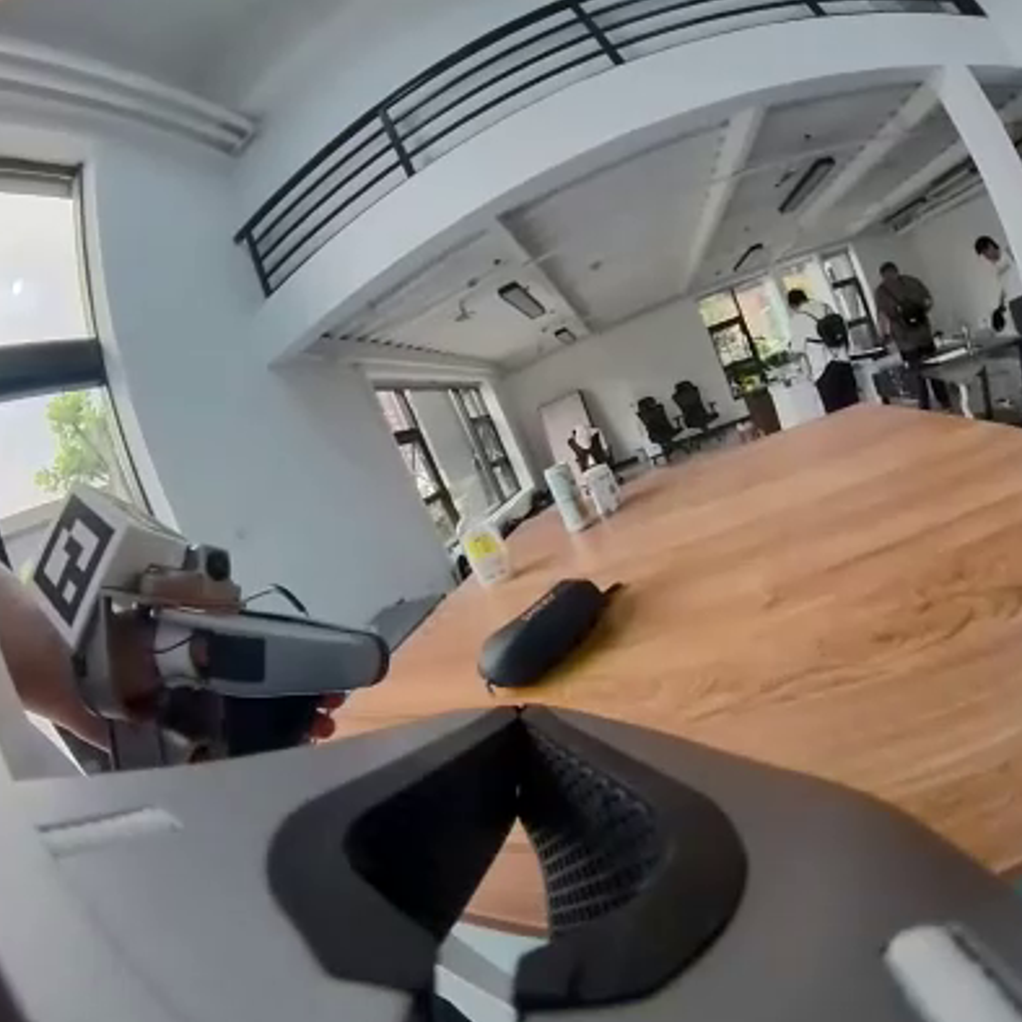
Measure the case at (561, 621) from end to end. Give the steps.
Real span ~ 16.1 cm
Edge pixels: (485, 682), (603, 589)
Span in pixels = sqrt((603 - 485)**2 + (682 - 589)**2) = 150 px
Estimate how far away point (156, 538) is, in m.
0.157
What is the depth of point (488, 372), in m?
5.247
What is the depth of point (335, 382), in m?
3.171
